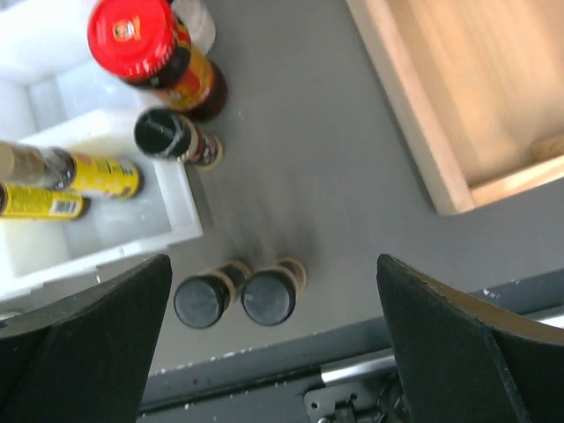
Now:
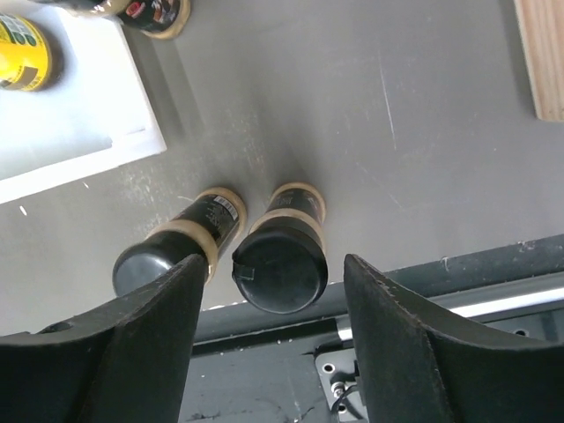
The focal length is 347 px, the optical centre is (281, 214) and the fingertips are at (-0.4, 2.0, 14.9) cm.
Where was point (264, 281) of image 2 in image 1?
[258, 300]
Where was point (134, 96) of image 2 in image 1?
[187, 202]
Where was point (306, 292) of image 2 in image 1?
[283, 305]
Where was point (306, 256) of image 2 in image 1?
[283, 287]
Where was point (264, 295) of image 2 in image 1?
[260, 312]
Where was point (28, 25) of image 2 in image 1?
[130, 164]
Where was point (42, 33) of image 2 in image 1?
[136, 168]
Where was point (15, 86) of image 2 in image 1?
[117, 197]
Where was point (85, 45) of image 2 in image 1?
[163, 175]
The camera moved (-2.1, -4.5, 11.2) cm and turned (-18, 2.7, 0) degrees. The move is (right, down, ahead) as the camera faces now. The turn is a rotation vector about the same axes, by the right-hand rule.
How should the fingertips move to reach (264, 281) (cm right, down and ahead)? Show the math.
In image 1: (258, 300)
Lens distortion: small
With the camera's turn undone = (258, 300) rotated by (18, -2.7, 0) degrees = (242, 189)
Disparity in y = 189 − 281 = -92 px
Pixels from centre = 189 − 214 = -25 px
Depth = (focal length × move down − pixels from centre × move ahead) ÷ disparity = (347 × (-4.5) − (-25) × 11.2) ÷ (-92) = (-1561.5 − (-280)) ÷ (-92) = -1281.5 ÷ (-92) = 13.9 cm
Right of the camera = (x − centre x) × depth ÷ focal length = (264 − 281) × 13.9 ÷ 347 = -0.7 cm
Down from the camera = (y − centre y) × depth ÷ focal length = (281 − 214) × 13.9 ÷ 347 = 2.7 cm
Offset = (right, down, depth) − fingertips = (-0.7, 2.7, 13.9) − (-0.4, 2.0, 14.9) = (-0.3, 0.7, -1.0) cm
Would closing now pinch that exact spot? yes
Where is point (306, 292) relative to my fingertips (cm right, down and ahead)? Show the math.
In image 1: (283, 305)
Lens distortion: small
With the camera's turn undone = (283, 305) rotated by (18, -2.7, 0) degrees = (267, 194)
Disparity in y = 194 − 292 = -98 px
Pixels from centre = 194 − 214 = -20 px
Depth = (focal length × move down − pixels from centre × move ahead) ÷ disparity = (347 × (-4.5) − (-20) × 11.2) ÷ (-98) = (-1561.5 − (-224)) ÷ (-98) = -1337.5 ÷ (-98) = 13.6 cm
Right of the camera = (x − centre x) × depth ÷ focal length = (306 − 281) × 13.6 ÷ 347 = 1.0 cm
Down from the camera = (y − centre y) × depth ÷ focal length = (292 − 214) × 13.6 ÷ 347 = 3.1 cm
Offset = (right, down, depth) − fingertips = (1.0, 3.1, 13.6) − (-0.4, 2.0, 14.9) = (1.4, 1.1, -1.3) cm
Would closing now pinch that exact spot? yes
